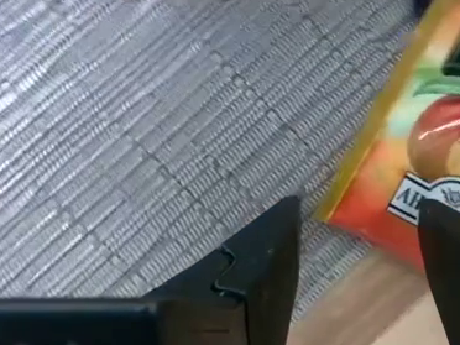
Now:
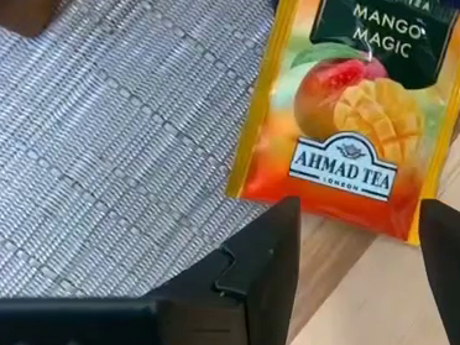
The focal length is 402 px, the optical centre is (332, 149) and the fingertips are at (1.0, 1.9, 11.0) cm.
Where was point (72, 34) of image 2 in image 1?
out of view
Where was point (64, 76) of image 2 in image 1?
[166, 43]
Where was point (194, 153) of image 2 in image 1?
[297, 149]
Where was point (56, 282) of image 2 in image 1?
[126, 275]
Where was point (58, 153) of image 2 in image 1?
[147, 130]
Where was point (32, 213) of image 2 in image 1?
[109, 194]
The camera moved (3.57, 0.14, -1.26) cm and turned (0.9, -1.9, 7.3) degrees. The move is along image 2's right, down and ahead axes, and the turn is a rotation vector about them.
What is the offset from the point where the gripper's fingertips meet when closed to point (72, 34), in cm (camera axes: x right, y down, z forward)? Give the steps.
Match in image 1: out of view, so can't triangulate
Depth by eye ≈ 11.6 cm
Right of the camera = (x − centre x) × depth / focal length = (72 − 332) × 11.6 / 402 = -7.5 cm
Down from the camera = (y − centre y) × depth / focal length = (34 − 149) × 11.6 / 402 = -3.3 cm
From the fingertips = (right, down, depth) − fingertips = (-7.5, -3.3, 11.6) − (1.0, 1.9, 11.0) = (-8.5, -5.2, 0.6) cm
Between the fingers? no
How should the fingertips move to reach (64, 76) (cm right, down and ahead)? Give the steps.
Match in image 1: (166, 43)
Lens distortion: small
Without the rotation = (166, 43) rotated by (-0.9, 1.9, -7.3) degrees = (170, 72)
Shift in x = 170 − 64 = 106 px
Pixels from centre = 170 − 332 = -162 px
Depth = (focal length × move right − pixels from centre × move ahead) / shift = (402 × 3.57 − (-162) × (-1.26)) / 106 = (1435.14 − 204.12) / 106 = 1231.02 / 106 = 11.6 cm
Right of the camera = (x − centre x) × depth / focal length = (64 − 332) × 11.6 / 402 = -7.7 cm
Down from the camera = (y − centre y) × depth / focal length = (76 − 149) × 11.6 / 402 = -2.1 cm
From the fingertips = (right, down, depth) − fingertips = (-7.7, -2.1, 11.6) − (1.0, 1.9, 11.0) = (-8.7, -4.0, 0.6) cm
Between the fingers? no
